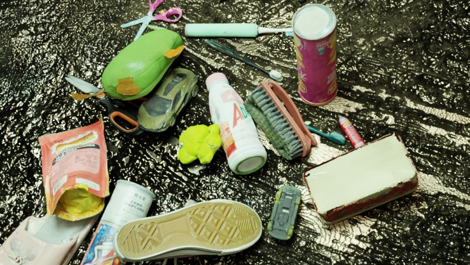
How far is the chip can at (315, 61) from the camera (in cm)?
98.6
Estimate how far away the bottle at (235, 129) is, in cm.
104.2
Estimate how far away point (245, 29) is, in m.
1.14
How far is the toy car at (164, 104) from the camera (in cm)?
108.0
